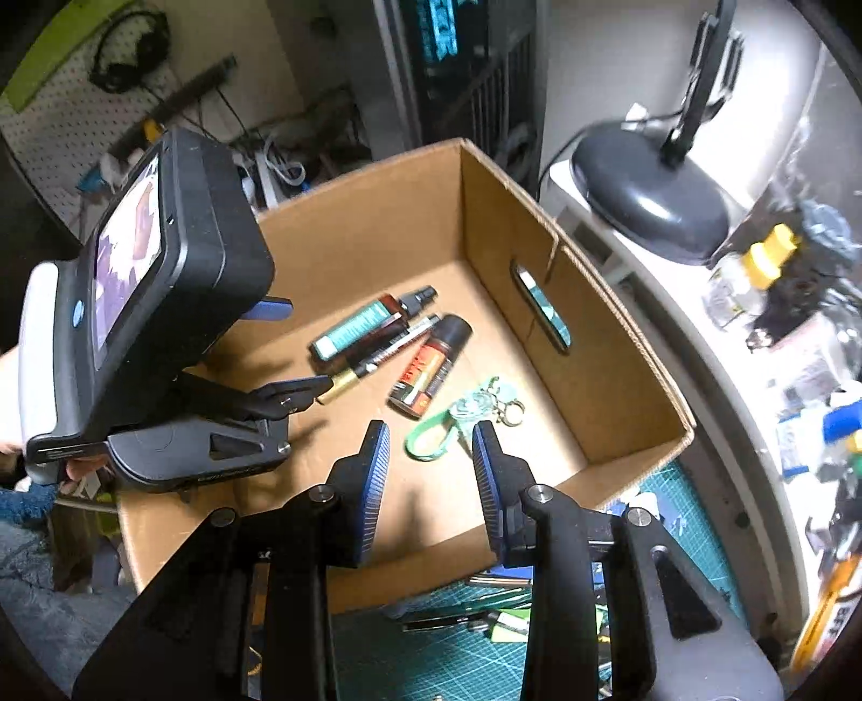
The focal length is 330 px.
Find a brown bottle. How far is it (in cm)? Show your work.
Pixel: (381, 320)
Edges: (314, 363), (434, 288)
Size in the image = sqrt((434 - 314)**2 + (363 - 288)**2) = 142 px
Physical size ~ 13.8 cm
Distance from the camera = focal length * physical size / size in the image = 330 * 13.8 / 142 = 32.1 cm
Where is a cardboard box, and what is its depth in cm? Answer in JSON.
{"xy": [435, 215], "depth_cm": 29.8}
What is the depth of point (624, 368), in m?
0.167
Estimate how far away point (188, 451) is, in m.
0.100
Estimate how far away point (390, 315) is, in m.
0.307
